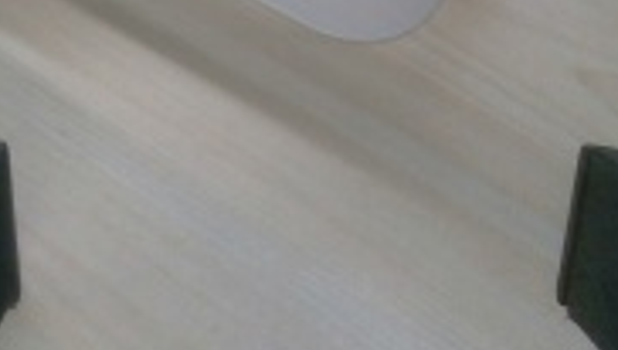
The range from the camera to the spot at [521, 229] is 211 mm.
The spot at [73, 73] is at a depth of 218 mm.
Of the spot at [592, 253] and the spot at [517, 144], the one in front from the camera's view is the spot at [592, 253].
From the viewpoint of this photo, the spot at [436, 331] is 194 mm away.
